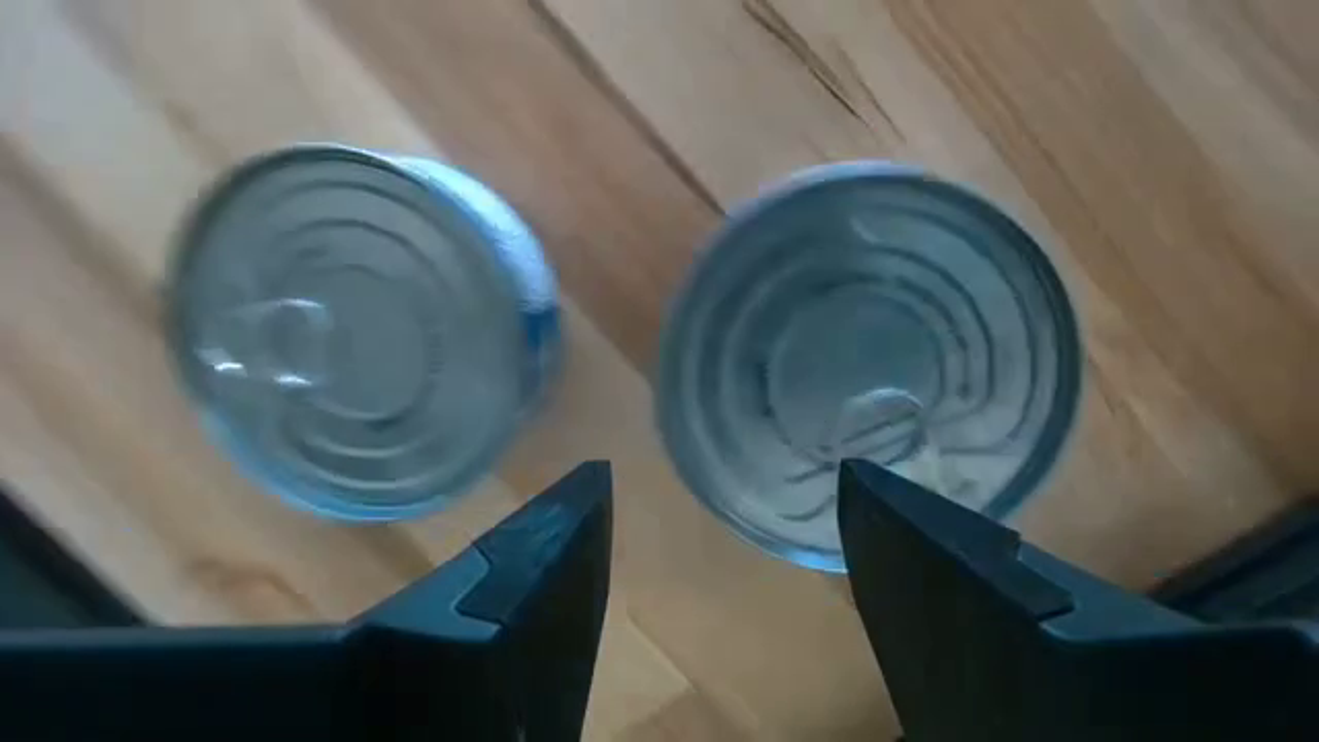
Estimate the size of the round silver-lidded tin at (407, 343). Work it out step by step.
Physical span ≈ 9.0 cm
Edge pixels: (167, 304), (554, 367)
Apparent span = sqrt((554 - 167)^2 + (367 - 304)^2) = 392 px
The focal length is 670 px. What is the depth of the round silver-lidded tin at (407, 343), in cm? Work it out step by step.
Distance from the camera = focal length * physical span / apparent span = 670 * 9.0 / 392 = 15.4 cm
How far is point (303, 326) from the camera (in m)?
0.155
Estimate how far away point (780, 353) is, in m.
0.137
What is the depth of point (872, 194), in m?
0.125
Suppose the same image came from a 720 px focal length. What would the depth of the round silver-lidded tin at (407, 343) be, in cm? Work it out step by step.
Distance from the camera = focal length * physical span / apparent span = 720 * 9.0 / 392 = 16.5 cm
